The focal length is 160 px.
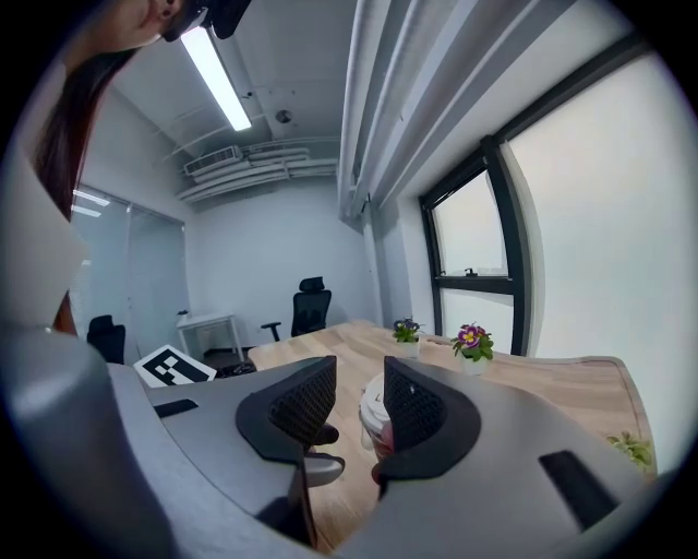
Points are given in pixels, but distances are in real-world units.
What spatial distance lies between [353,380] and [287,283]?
224.1 centimetres

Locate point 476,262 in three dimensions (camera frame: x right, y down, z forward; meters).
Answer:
(0.906, -0.116, 1.081)

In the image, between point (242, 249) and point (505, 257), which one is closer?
point (505, 257)

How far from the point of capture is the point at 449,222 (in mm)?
1283

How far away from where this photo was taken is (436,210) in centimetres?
142.3

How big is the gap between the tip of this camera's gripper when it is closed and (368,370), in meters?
0.504

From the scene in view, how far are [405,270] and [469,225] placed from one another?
2.430 feet

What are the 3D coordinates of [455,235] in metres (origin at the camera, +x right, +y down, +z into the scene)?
(0.840, -0.362, 1.248)

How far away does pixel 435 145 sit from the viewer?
803mm

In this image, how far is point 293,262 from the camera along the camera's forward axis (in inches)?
96.54

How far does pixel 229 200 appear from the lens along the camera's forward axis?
2.314m

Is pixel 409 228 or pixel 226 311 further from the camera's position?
pixel 226 311

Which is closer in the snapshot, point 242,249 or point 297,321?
point 297,321

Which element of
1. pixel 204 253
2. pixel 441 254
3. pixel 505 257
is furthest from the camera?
pixel 204 253

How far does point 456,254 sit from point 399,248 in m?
0.579

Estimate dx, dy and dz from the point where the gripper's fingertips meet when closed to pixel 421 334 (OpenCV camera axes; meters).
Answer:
(0.332, 0.229, 0.657)

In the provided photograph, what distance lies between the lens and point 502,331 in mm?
867

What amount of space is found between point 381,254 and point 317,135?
2.127 m

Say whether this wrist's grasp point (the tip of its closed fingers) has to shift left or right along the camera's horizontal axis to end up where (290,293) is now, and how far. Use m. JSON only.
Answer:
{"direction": "left", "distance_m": 1.008}

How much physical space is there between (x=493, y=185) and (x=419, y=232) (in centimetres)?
86.8

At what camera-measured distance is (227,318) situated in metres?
1.976

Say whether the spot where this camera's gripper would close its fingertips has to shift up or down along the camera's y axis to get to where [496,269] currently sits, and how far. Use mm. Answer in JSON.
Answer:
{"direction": "up", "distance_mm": 112}

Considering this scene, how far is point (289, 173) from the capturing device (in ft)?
7.048

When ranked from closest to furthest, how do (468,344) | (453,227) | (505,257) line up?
(468,344) < (505,257) < (453,227)

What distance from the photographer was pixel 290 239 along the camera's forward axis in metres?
2.445

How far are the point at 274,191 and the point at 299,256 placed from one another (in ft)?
3.980

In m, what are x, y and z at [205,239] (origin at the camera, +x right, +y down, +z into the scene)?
(-2.634, -0.672, 2.251)
